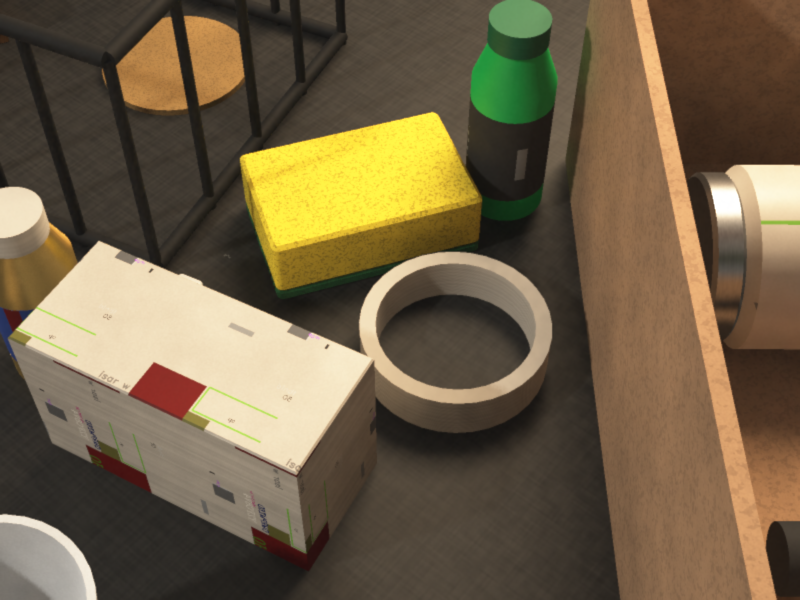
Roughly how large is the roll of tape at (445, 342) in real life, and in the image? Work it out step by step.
True size: about 8.9 cm
Endpoints: (360, 342), (550, 342)
Size in the image = 550 - 360 = 190 px
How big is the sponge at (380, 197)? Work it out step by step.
True size: about 11.3 cm
Endpoints: (254, 229), (469, 175)
Size in the image = sqrt((469 - 254)^2 + (229 - 175)^2) = 222 px
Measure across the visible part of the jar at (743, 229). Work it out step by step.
True size: about 8.4 cm
Endpoints: (743, 165), (743, 348)
Size in the image = 348 - 165 = 183 px
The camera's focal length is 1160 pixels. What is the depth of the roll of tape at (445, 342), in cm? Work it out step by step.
Distance from the camera = focal length * true size / size in the image = 1160 * 8.9 / 190 = 54.3 cm
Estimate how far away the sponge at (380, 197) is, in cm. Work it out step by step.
Distance from the camera = focal length * true size / size in the image = 1160 * 11.3 / 222 = 59.0 cm
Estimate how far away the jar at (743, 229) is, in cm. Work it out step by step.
Distance from the camera = focal length * true size / size in the image = 1160 * 8.4 / 183 = 53.2 cm
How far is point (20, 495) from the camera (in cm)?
51.7
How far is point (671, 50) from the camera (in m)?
0.587
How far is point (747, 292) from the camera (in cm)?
51.1
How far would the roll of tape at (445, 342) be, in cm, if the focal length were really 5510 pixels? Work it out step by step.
Distance from the camera = focal length * true size / size in the image = 5510 * 8.9 / 190 = 258.1 cm
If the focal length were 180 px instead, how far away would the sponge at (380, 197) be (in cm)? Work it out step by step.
Distance from the camera = focal length * true size / size in the image = 180 * 11.3 / 222 = 9.2 cm
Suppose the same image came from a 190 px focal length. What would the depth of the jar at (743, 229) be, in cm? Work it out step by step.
Distance from the camera = focal length * true size / size in the image = 190 * 8.4 / 183 = 8.7 cm
